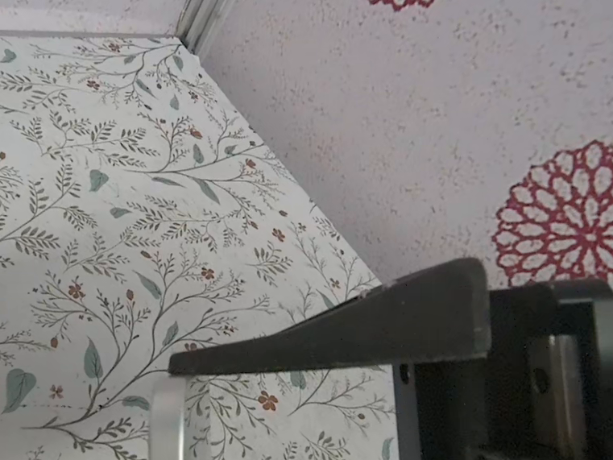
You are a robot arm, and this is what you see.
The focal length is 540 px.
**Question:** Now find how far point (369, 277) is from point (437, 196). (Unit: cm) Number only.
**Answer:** 13.9

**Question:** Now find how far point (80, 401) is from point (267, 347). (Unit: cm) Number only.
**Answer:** 25.1

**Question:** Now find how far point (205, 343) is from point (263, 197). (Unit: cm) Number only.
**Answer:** 21.8

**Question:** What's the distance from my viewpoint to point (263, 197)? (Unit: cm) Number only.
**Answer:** 61.2

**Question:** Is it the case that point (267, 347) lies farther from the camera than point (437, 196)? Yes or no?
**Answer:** No.

